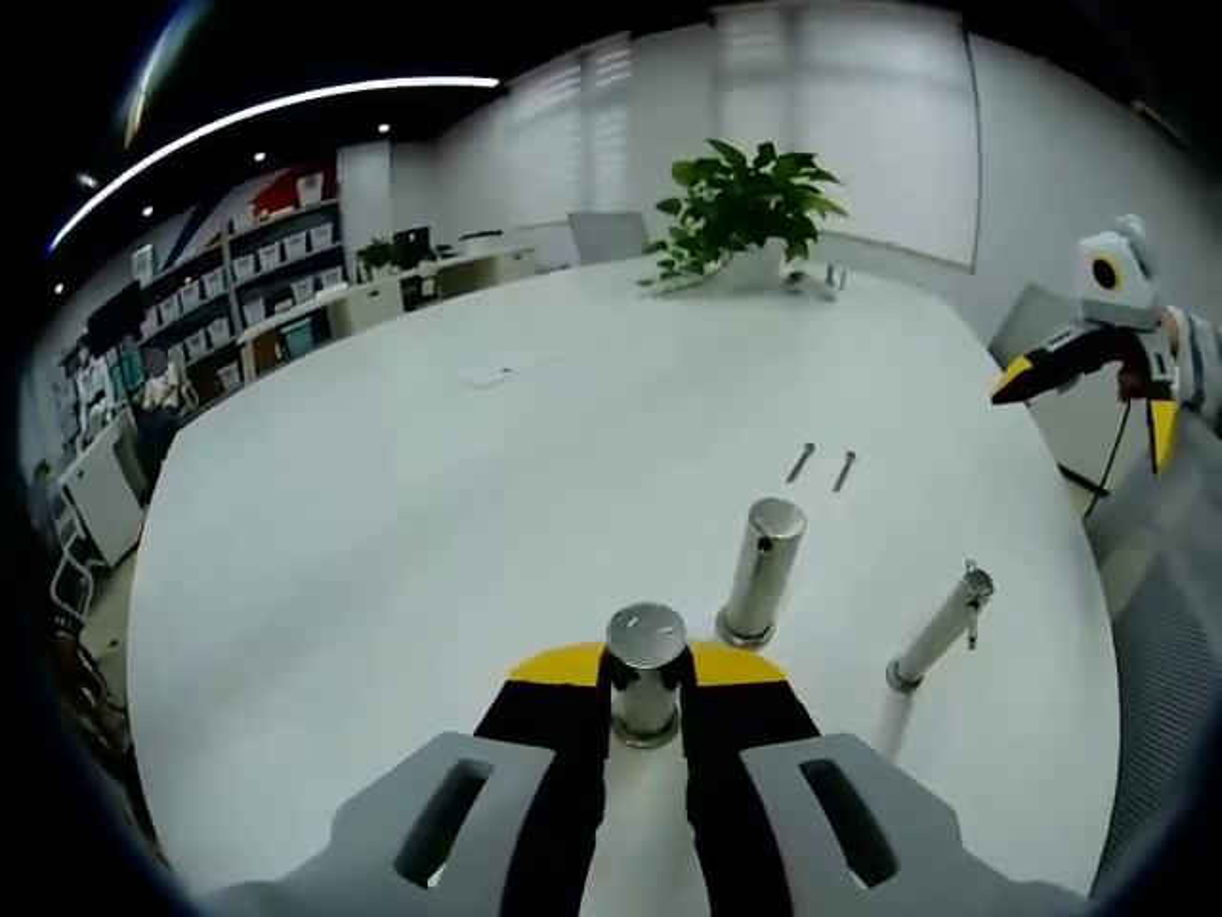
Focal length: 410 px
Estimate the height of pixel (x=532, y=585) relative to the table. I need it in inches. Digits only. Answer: 0.0
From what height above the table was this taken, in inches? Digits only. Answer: 5.9
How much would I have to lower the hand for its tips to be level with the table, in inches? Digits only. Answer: 1.4
